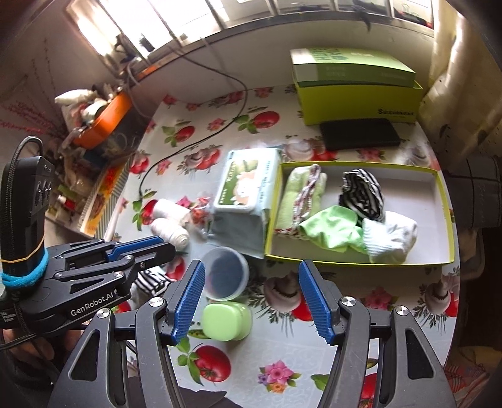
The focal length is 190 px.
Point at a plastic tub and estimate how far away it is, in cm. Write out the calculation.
Location: (227, 269)
Opposite edges: (223, 246), (228, 300)
Size in pixels = sqrt((228 - 223)^2 + (300 - 246)^2) = 54 px
Physical size ≈ 6.8 cm
Depth = focal length * physical size / size in pixels = 190 * 6.8 / 54 = 23.9 cm
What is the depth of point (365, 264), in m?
0.197
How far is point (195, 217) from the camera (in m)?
0.329
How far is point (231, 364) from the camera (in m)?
0.223
